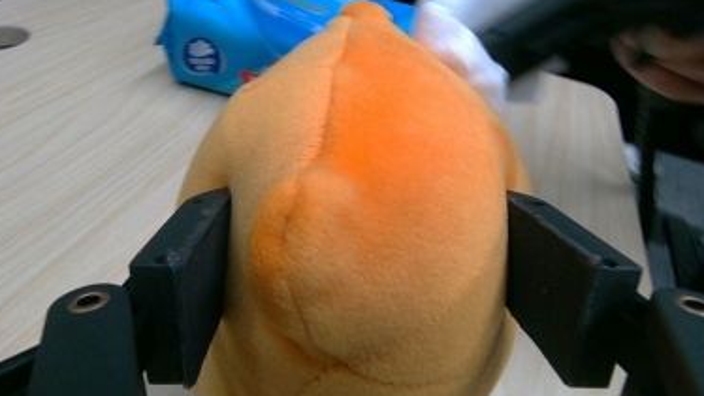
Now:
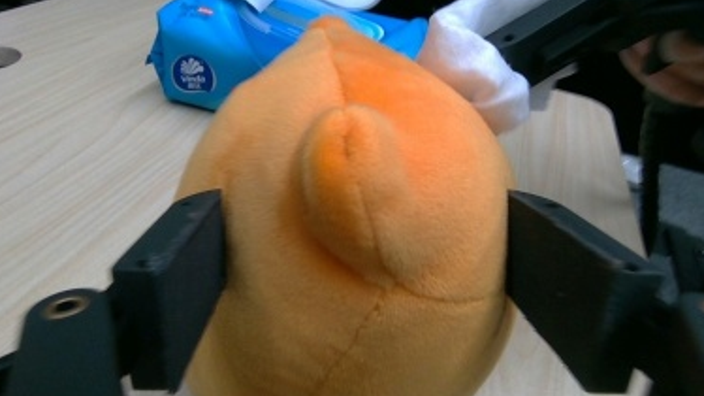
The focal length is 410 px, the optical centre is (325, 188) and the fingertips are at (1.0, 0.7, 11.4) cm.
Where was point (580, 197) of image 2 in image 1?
[581, 183]
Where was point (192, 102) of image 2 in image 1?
[201, 84]
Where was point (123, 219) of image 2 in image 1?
[134, 198]
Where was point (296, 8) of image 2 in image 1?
out of view
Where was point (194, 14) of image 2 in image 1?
out of view
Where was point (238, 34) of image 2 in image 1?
[247, 17]
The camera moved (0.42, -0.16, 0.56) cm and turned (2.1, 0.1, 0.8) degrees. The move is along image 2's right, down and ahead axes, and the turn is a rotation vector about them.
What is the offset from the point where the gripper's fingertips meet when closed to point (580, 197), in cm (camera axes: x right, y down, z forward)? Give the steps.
Same point in image 1: (581, 183)
Lens distortion: small
With the camera's turn undone = (581, 183) rotated by (-2.1, -0.1, -0.8) degrees = (580, 194)
Disparity in y = 194 - 197 = -3 px, too small to triangulate
Depth ≈ 28.8 cm
Right of the camera ≈ 18.1 cm
Down from the camera ≈ 0.6 cm
Offset = (right, down, depth) - fingertips = (18.1, 0.6, 28.8) - (1.0, 0.7, 11.4) = (17.1, -0.1, 17.4) cm
Is that point where the fingertips would close? no
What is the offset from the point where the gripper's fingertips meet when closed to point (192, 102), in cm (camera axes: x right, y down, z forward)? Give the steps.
Same point in image 1: (201, 84)
Lens distortion: small
With the camera's turn undone = (201, 84) rotated by (-2.1, -0.1, -0.8) degrees = (200, 102)
Disparity in x = 200 - 192 = 8 px, too small to triangulate
Depth ≈ 30.9 cm
Right of the camera = (x - centre x) · depth / focal length = (192 - 325) · 30.9 / 410 = -10.0 cm
Down from the camera = (y - centre y) · depth / focal length = (102 - 188) · 30.9 / 410 = -6.5 cm
Offset = (right, down, depth) - fingertips = (-10.0, -6.5, 30.9) - (1.0, 0.7, 11.4) = (-11.0, -7.2, 19.5) cm
Is that point where the fingertips would close? no
